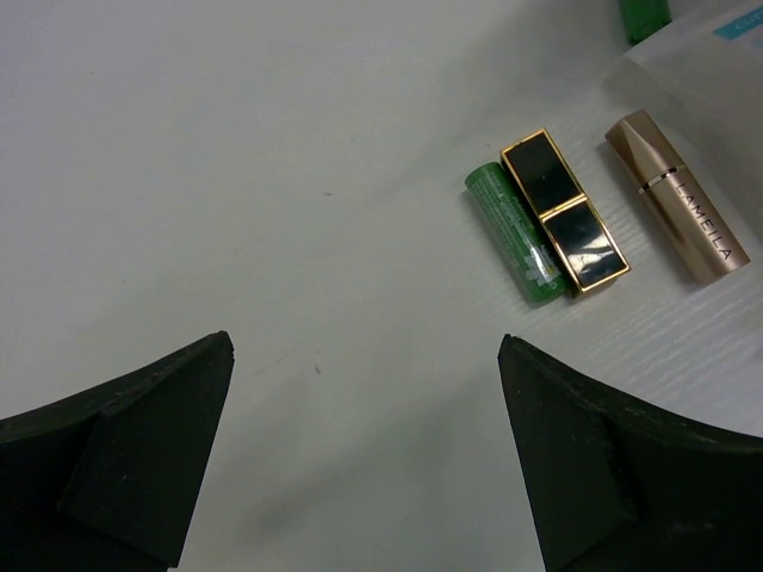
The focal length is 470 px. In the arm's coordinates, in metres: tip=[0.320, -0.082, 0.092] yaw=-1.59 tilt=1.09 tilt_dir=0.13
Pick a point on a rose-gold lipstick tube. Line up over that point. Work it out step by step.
Rose-gold lipstick tube: at (671, 191)
Going straight down, the gripper lands at: (418, 357)
Error right in the image ≈ 0.115 m
Error up in the image ≈ 0.066 m
Image right, in the arm's axes = (cos(yaw), sin(yaw)) = (cos(-1.59), sin(-1.59)) = (-0.019, -1.000)
Image up, in the arm's axes = (-sin(yaw), cos(yaw)) = (1.000, -0.019)
Move = error right * image right + error up * image up = 0.115 * (-0.019, -1.000) + 0.066 * (1.000, -0.019) = (0.064, -0.116) m
New position = tip + move = (0.320, -0.082) + (0.064, -0.116) = (0.384, -0.198) m
Length of the move = sqrt(0.064^2 + (-0.116)^2) = 0.132 m
Lined up already (within 0.02 m)? 0.132 >= 0.02, so no
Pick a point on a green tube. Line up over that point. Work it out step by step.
Green tube: at (539, 279)
Going straight down, the gripper lands at: (418, 357)
Error right in the image ≈ 0.058 m
Error up in the image ≈ 0.032 m
Image right, in the arm's axes = (cos(yaw), sin(yaw)) = (cos(-1.59), sin(-1.59)) = (-0.019, -1.000)
Image up, in the arm's axes = (-sin(yaw), cos(yaw)) = (1.000, -0.019)
Move = error right * image right + error up * image up = 0.058 * (-0.019, -1.000) + 0.032 * (1.000, -0.019) = (0.031, -0.059) m
New position = tip + move = (0.320, -0.082) + (0.031, -0.059) = (0.351, -0.141) m
Length of the move = sqrt(0.031^2 + (-0.059)^2) = 0.067 m
Lined up already (within 0.02 m)? 0.067 >= 0.02, so no
